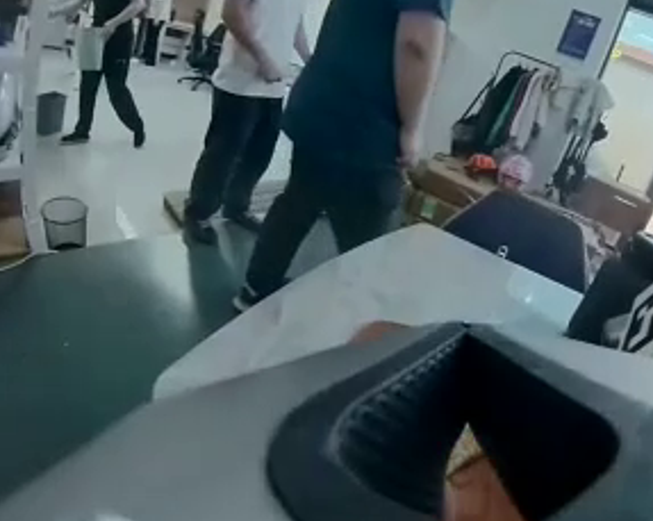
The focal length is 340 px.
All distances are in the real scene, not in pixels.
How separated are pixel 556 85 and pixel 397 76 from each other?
2.323 m

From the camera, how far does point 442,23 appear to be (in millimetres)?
603

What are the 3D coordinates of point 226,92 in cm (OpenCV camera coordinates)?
(-44.3, -64.8, 135.2)

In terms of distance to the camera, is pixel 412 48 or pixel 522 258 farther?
pixel 522 258

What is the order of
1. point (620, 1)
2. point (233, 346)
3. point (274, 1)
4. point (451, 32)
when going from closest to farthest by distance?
point (233, 346) < point (274, 1) < point (620, 1) < point (451, 32)

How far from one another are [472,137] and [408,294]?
8.289 feet

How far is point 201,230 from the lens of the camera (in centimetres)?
169.2

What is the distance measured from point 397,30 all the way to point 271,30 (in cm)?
80.3

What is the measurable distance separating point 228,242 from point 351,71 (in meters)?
1.213

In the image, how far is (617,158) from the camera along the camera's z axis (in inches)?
89.29

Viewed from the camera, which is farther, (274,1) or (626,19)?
(626,19)

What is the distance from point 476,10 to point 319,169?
119.62 inches

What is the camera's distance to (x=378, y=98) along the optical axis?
0.761 meters

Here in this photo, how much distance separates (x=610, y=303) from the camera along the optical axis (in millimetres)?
386

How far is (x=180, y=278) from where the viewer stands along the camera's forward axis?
5.016 ft

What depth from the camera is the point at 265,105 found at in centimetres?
146.9

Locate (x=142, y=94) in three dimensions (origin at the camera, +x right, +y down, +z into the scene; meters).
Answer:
(-2.228, -1.713, 3.752)

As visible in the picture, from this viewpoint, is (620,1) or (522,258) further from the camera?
(620,1)

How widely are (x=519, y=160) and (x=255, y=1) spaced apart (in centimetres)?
189.1

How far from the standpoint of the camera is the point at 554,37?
2.125 meters

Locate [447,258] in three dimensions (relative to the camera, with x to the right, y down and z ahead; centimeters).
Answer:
(22.7, 0.2, 64.8)

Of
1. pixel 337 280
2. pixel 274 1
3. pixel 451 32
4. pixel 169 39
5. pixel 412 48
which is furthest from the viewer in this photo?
pixel 169 39

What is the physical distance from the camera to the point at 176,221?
216.5 cm
